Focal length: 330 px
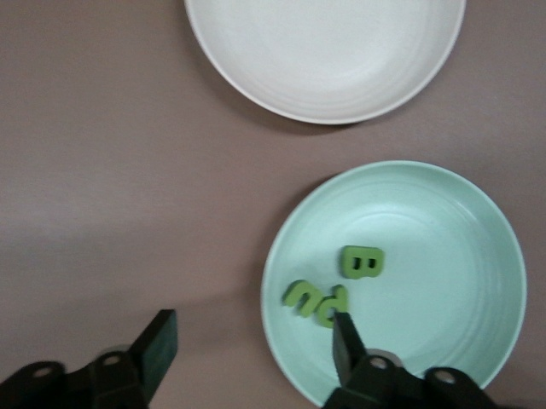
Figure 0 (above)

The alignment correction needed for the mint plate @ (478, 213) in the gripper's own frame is 16cm right and 5cm up.
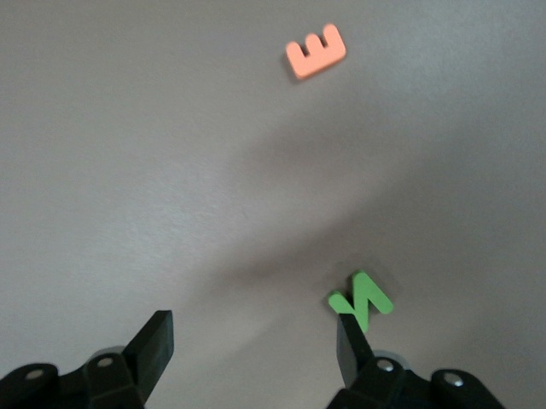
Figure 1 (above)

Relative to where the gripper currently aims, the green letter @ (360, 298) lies 6cm right and 0cm up.
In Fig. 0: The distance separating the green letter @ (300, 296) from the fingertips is 9cm.
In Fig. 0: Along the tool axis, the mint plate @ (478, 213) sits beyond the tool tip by 9cm.
